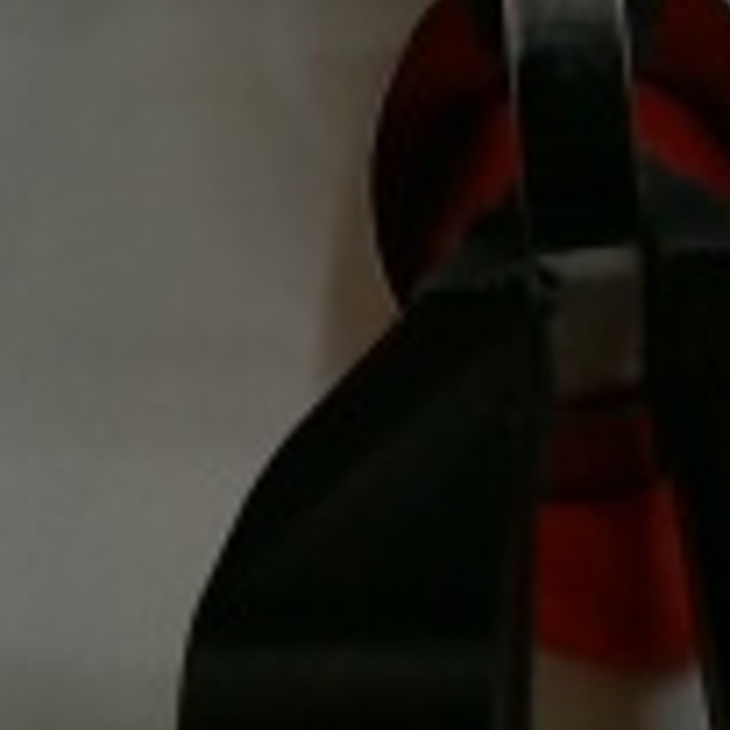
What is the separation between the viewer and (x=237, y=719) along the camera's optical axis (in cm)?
7.5

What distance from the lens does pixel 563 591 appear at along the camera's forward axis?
17.3cm

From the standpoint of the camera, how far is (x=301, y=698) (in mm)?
75

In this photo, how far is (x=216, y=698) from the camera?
0.076m

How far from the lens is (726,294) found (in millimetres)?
116

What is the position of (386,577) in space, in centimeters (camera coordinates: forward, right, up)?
(8.1, 0.2, -1.1)

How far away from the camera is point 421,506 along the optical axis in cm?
8.9

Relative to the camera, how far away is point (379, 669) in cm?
7.5

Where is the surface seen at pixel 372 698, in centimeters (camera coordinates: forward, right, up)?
(7.4, 0.1, -1.6)

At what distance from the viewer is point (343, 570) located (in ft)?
0.269

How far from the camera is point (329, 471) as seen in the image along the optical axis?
9.4 cm

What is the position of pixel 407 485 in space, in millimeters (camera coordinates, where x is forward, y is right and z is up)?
(92, 4, -7)
